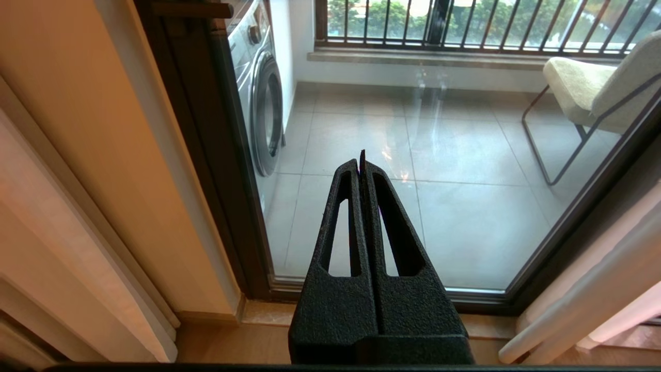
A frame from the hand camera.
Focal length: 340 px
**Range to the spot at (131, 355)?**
100.8 centimetres

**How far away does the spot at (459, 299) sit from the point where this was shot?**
125.0 centimetres

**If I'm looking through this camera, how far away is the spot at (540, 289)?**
110.2 centimetres

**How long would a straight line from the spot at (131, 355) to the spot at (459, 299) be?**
113.1 centimetres

